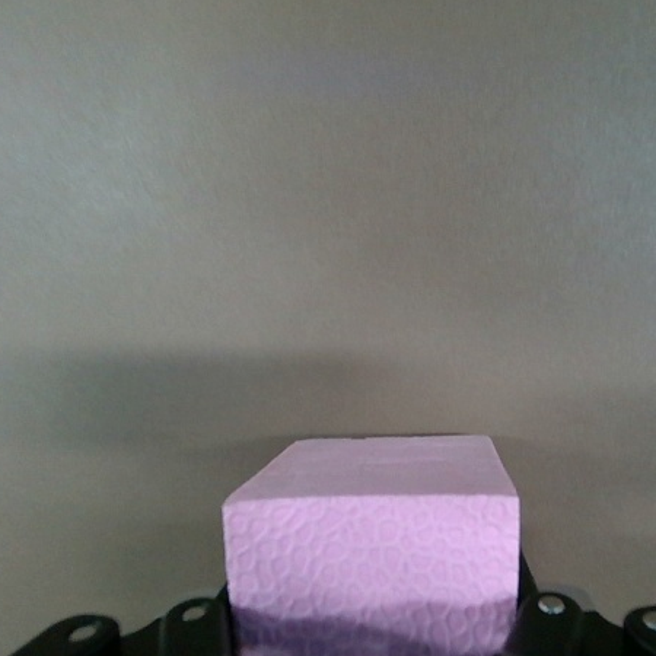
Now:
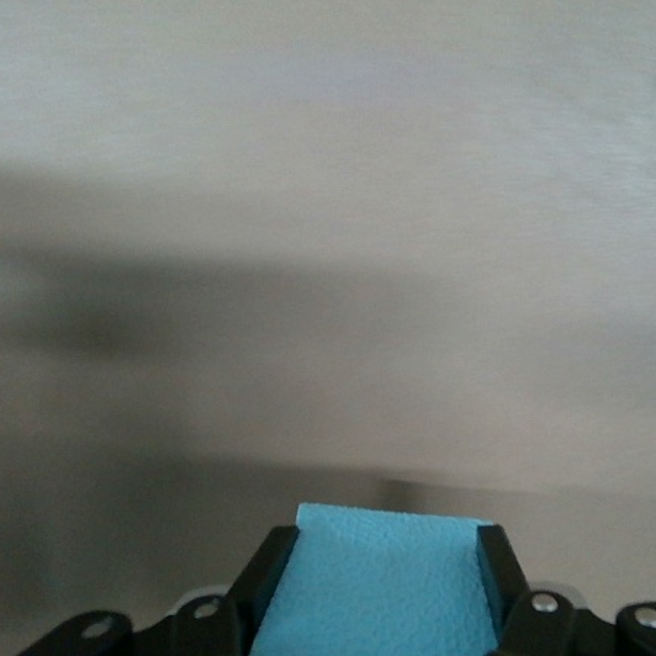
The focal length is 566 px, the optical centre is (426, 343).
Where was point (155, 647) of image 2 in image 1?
on the gripper
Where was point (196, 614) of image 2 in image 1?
on the gripper
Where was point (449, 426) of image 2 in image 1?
out of view
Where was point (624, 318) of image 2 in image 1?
out of view
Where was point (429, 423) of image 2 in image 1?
out of view
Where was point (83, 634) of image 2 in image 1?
on the gripper
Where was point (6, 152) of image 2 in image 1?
out of view
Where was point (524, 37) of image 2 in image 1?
out of view
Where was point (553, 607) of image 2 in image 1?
on the gripper
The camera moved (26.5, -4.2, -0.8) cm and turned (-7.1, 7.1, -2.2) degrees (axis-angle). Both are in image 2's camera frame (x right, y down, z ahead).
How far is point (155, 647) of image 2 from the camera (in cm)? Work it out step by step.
Match in image 1: it moves with the camera, so can't triangulate
Depth ≈ 10.8 cm
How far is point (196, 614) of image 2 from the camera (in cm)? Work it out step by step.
Match in image 1: it moves with the camera, so can't triangulate
Depth ≈ 11.1 cm
